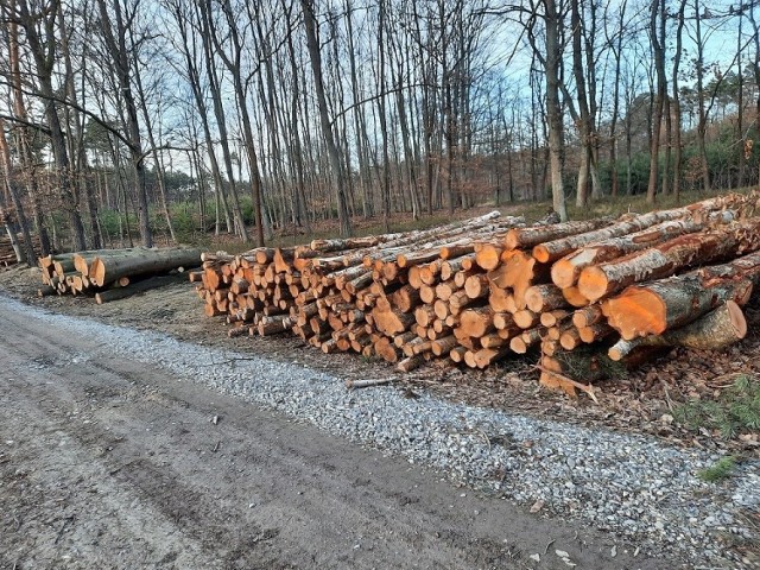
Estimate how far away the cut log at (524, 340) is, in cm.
441.8
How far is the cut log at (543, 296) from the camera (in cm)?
416.8
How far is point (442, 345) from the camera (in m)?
4.957
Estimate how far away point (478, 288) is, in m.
4.613
